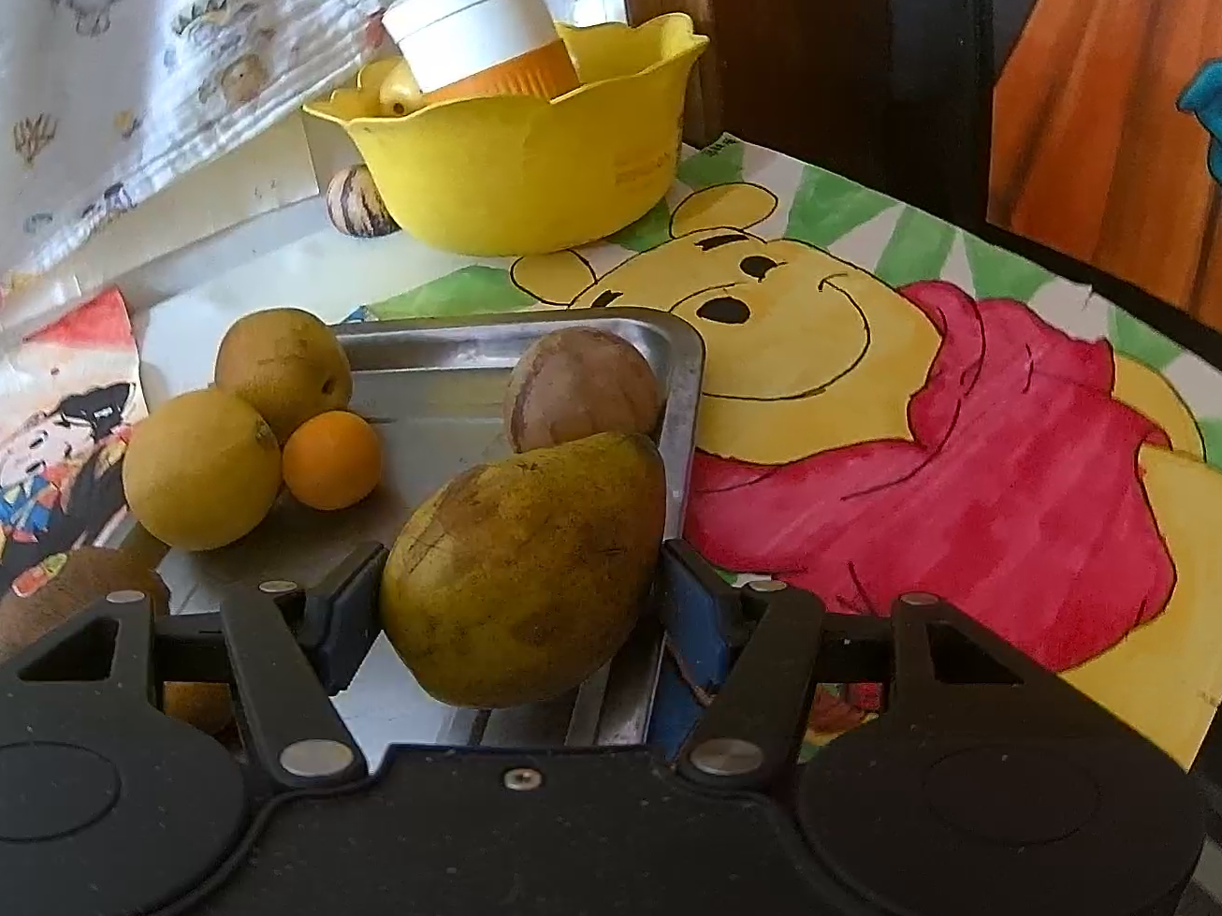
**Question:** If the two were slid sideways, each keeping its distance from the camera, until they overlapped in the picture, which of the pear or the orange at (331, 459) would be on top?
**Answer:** the pear

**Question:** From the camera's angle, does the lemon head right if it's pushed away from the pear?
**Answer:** no

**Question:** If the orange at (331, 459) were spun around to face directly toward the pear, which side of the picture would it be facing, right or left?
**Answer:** right

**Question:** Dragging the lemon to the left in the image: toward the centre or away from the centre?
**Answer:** away from the centre

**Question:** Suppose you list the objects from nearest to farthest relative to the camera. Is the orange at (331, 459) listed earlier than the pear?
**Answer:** no

